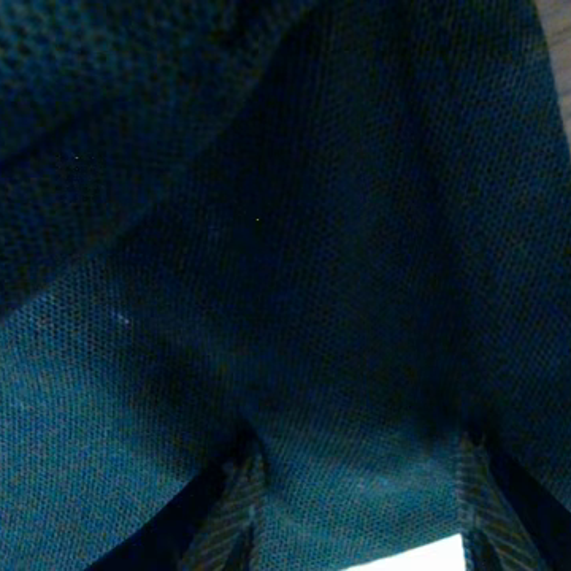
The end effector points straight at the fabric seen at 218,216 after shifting 2.0 cm left and 4.8 cm up.
